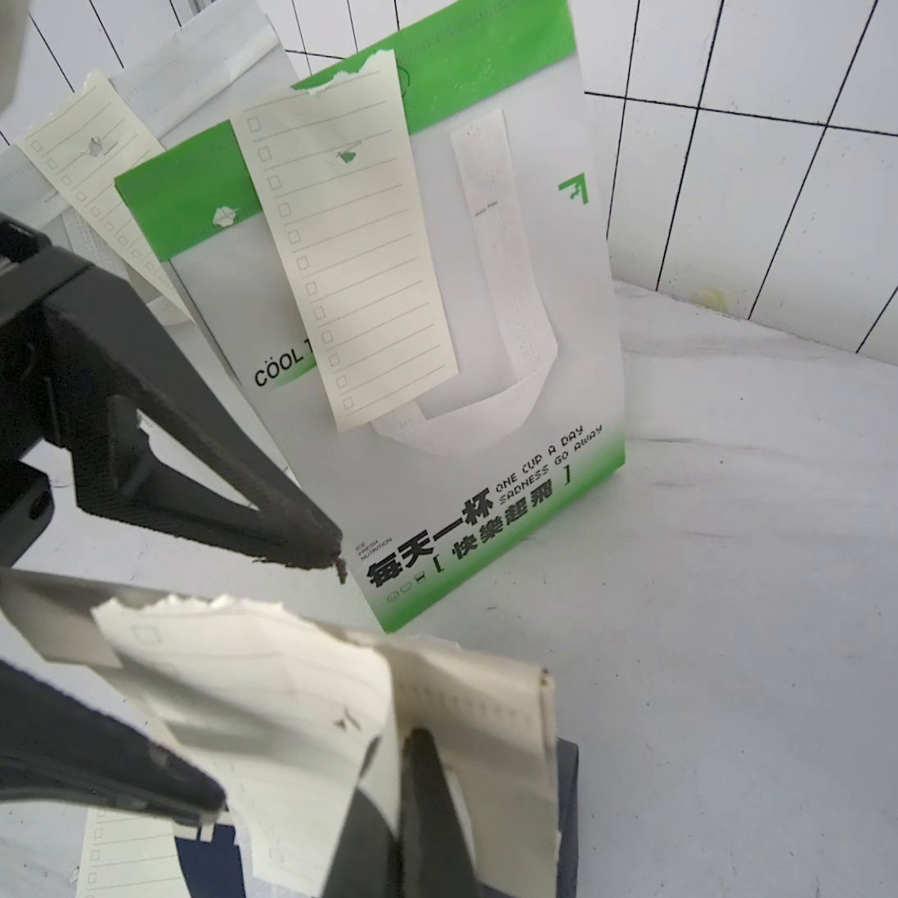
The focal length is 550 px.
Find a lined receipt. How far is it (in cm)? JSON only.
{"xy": [324, 144], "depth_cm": 22.3}
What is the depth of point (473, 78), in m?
0.23
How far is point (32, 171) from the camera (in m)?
0.31
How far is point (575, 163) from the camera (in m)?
0.26
